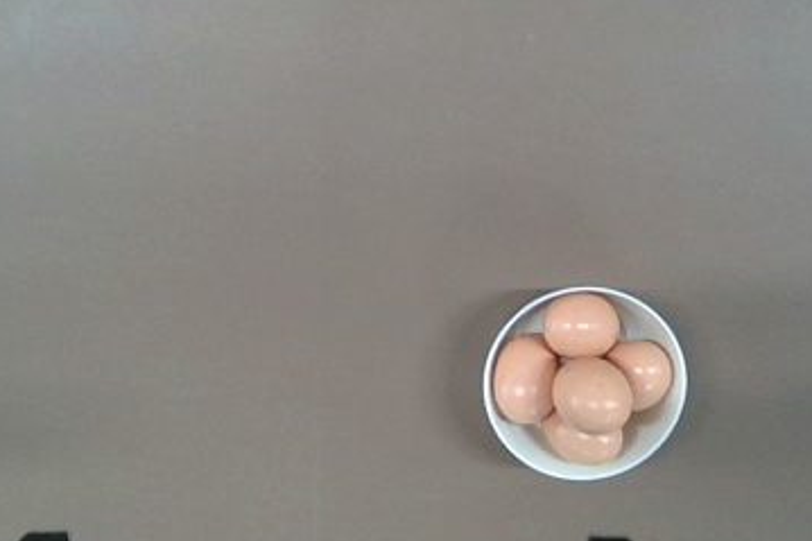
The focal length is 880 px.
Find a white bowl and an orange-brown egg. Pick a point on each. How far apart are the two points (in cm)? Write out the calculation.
White bowl: at (652, 424), depth ≈ 52.0 cm
Orange-brown egg: at (582, 322), depth ≈ 50.3 cm
Gap in the image plane ≈ 7.7 cm
Depth gap = 52.0 - 50.3 = 1.7 cm
Total distance = √(gap in the image plane² + depth gap²) = √(7.7² + 1.7²) = 7.9 cm
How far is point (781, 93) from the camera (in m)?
0.53
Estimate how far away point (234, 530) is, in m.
0.58
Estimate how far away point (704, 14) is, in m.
0.52
